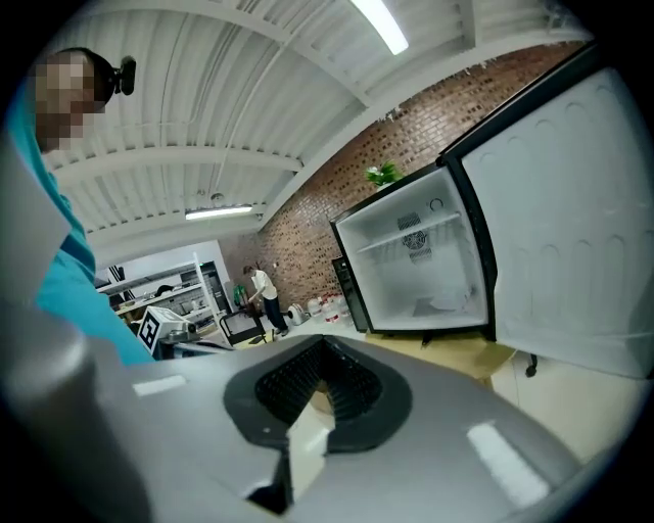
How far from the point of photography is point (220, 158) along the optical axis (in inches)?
64.77

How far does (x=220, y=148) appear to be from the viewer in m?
1.61

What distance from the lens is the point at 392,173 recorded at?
74.0 cm

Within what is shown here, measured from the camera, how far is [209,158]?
5.105ft

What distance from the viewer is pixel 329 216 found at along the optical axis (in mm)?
2575

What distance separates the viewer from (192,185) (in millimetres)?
1962
